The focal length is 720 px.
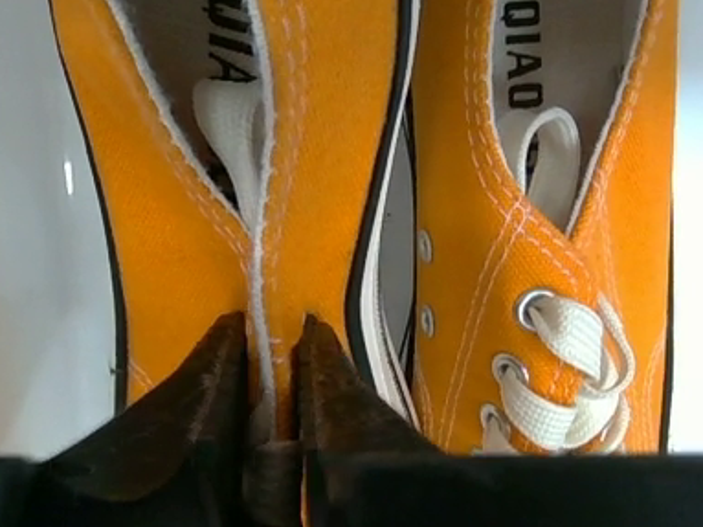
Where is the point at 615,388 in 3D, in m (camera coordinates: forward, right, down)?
(0.159, 0.057, 0.027)

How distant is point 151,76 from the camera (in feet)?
0.39

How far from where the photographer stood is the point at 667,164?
0.17 metres

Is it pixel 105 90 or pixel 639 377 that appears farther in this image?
pixel 639 377

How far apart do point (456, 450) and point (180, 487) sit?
0.12 meters

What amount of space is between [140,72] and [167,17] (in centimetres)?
1.0

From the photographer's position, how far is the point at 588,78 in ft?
0.51

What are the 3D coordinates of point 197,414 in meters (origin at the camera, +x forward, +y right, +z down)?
(0.091, -0.020, 0.019)

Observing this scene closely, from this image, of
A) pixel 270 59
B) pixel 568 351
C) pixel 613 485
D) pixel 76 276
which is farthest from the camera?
pixel 76 276

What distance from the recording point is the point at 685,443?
0.25 meters

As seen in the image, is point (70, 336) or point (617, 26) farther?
point (70, 336)

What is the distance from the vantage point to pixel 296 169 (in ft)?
0.38

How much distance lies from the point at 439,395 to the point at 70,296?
0.13m

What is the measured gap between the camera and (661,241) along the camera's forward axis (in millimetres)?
169

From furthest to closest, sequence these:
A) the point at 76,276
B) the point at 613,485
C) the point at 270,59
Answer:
the point at 76,276 → the point at 270,59 → the point at 613,485

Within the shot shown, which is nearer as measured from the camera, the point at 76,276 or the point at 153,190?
the point at 153,190

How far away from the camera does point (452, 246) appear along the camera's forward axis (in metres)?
0.16

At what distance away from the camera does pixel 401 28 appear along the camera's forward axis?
0.405 ft

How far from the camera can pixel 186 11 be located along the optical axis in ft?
0.39

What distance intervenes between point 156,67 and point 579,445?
12.1 centimetres

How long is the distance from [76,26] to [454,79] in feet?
0.24

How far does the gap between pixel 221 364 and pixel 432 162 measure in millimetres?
72

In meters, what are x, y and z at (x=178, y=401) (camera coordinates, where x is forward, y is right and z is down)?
(0.095, -0.023, 0.018)
